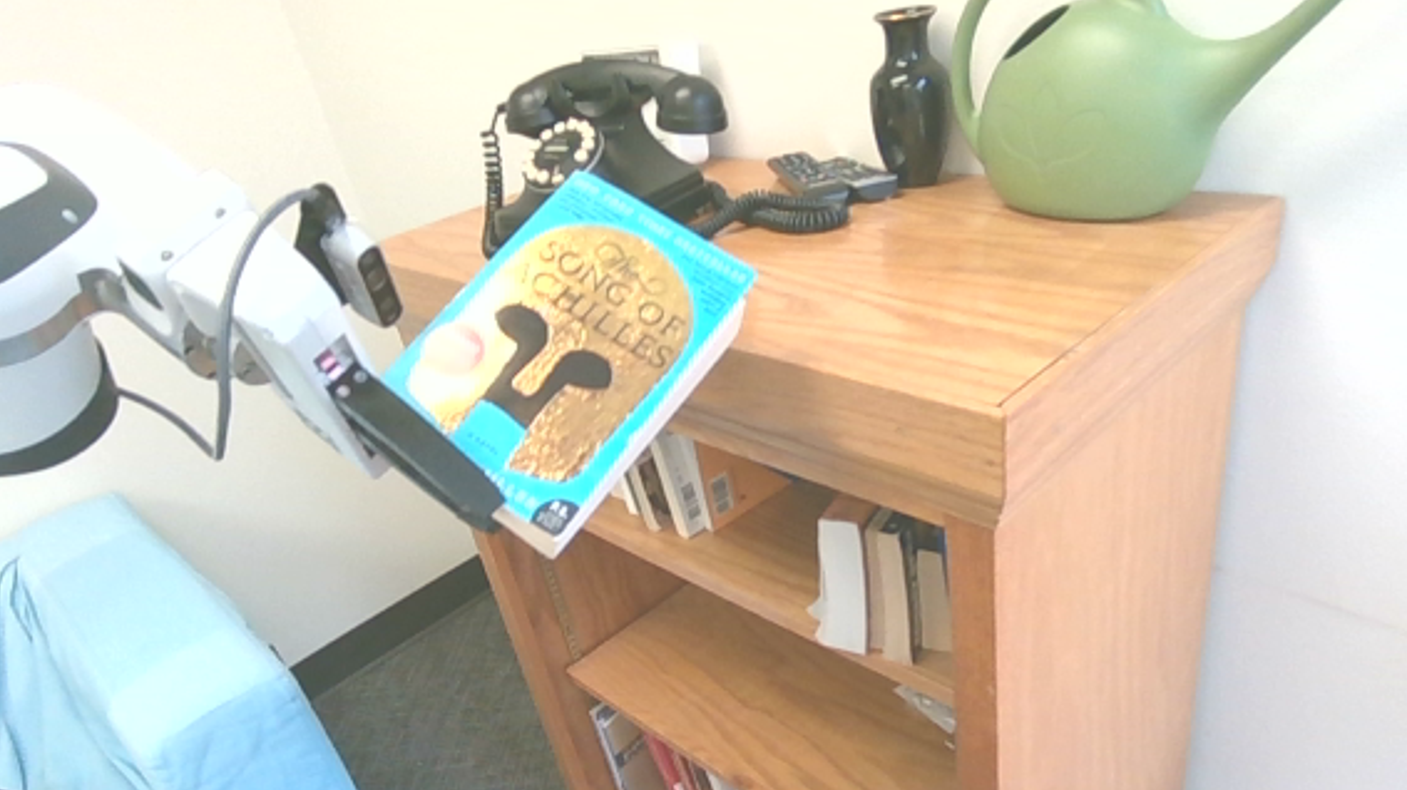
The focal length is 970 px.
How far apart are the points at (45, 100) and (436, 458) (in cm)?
28.4
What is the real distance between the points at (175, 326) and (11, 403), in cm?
10.3
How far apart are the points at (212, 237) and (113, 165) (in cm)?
11.9
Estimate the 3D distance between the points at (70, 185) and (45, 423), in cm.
13.4
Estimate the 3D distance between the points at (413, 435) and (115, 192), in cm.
19.9
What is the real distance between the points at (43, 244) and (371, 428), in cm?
17.3
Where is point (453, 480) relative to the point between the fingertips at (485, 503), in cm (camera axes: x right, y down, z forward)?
-1.2, -1.1, -1.7
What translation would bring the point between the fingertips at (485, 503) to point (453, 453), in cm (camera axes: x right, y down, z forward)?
-1.3, -2.6, -1.4
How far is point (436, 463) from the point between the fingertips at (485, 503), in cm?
3.4
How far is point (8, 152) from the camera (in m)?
0.47
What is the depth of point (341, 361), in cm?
50.0
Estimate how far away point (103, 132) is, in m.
0.51
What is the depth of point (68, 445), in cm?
55.4
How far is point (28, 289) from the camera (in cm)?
46.9
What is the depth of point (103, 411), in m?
0.56
